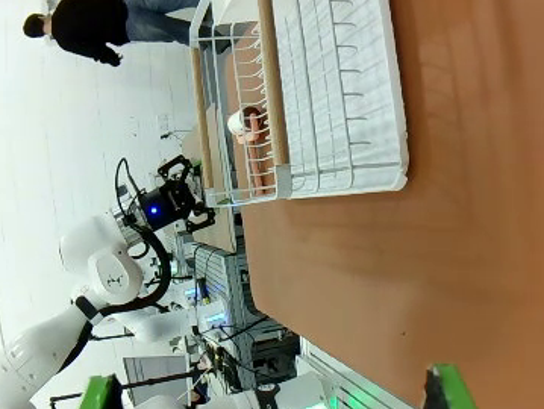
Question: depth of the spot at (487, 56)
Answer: 0.42 m

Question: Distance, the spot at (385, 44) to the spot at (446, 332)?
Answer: 0.31 m

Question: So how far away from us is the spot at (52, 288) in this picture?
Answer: 3.78 m

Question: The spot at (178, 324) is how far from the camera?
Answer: 2.79 m

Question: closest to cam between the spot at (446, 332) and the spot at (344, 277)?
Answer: the spot at (446, 332)

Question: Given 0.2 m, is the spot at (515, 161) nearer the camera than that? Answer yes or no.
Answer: no

